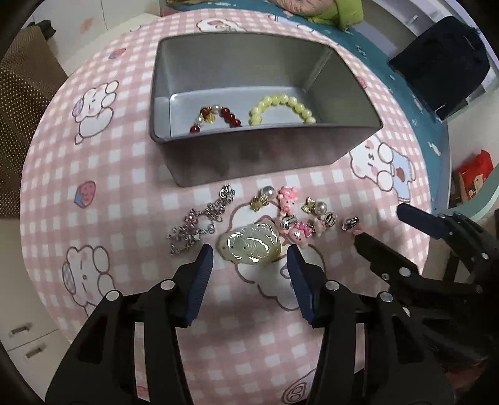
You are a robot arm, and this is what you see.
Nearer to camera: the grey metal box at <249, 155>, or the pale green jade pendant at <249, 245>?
Weighing the grey metal box at <249, 155> against the pale green jade pendant at <249, 245> for camera distance, the nearer is the grey metal box.
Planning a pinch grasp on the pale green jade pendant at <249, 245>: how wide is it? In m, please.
The pale green jade pendant at <249, 245> is approximately 0.029 meters in width.
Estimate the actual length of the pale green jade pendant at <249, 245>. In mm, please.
Tip to tip, the pale green jade pendant at <249, 245> measures about 44 millimeters.
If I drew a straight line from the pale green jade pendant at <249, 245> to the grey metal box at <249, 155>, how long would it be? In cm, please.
Measured point to point, the pale green jade pendant at <249, 245> and the grey metal box at <249, 155> are 6.1 centimeters apart.
